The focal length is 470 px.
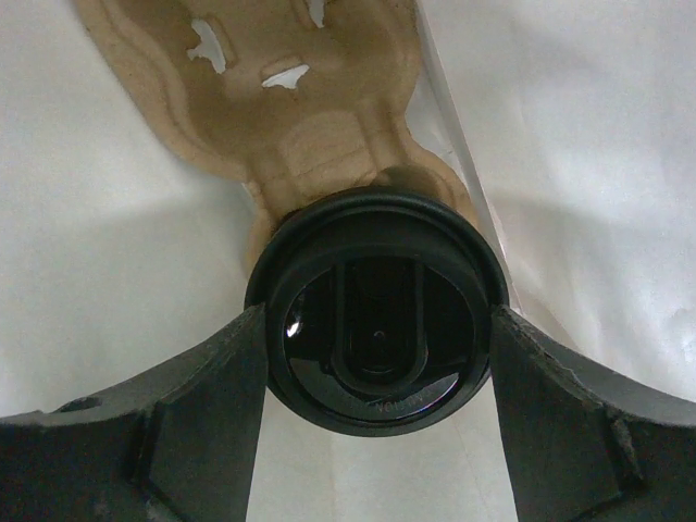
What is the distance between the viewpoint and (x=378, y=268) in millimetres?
144

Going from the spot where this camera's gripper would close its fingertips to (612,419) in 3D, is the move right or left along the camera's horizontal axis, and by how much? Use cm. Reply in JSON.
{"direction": "right", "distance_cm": 2.7}

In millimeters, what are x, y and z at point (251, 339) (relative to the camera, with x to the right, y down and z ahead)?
(-24, 20, 122)

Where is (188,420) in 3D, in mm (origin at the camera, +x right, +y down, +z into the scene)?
(-27, 28, 84)

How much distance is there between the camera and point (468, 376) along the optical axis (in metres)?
0.149

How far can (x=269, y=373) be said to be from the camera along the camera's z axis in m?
0.149

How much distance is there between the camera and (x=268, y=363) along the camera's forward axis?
0.477ft

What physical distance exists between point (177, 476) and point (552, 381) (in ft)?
0.225

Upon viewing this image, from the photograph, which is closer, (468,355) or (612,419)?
(612,419)

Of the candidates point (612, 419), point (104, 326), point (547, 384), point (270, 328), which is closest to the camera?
point (612, 419)

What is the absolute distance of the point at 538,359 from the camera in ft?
0.314

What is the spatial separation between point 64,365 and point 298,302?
139 mm

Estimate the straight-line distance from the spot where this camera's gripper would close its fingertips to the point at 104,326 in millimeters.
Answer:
135

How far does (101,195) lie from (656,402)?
0.671 ft

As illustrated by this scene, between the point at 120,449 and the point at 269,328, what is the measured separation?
7.8 cm

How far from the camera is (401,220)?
0.145m

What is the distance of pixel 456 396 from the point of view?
0.151 m

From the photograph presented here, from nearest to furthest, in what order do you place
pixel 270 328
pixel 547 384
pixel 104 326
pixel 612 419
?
pixel 612 419 < pixel 547 384 < pixel 270 328 < pixel 104 326

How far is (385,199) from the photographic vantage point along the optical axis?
0.485 feet

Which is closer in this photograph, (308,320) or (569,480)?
(569,480)

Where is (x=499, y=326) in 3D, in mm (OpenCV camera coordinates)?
(42, 18, 126)

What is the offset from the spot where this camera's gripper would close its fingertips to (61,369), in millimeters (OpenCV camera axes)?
(-138, 31, 70)

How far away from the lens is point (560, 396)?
0.269ft

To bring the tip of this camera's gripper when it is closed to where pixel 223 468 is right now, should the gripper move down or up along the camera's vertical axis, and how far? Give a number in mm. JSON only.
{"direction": "down", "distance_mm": 26}

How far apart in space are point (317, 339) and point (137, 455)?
0.081 metres

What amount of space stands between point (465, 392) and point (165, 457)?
0.102 metres

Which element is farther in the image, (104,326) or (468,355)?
(104,326)
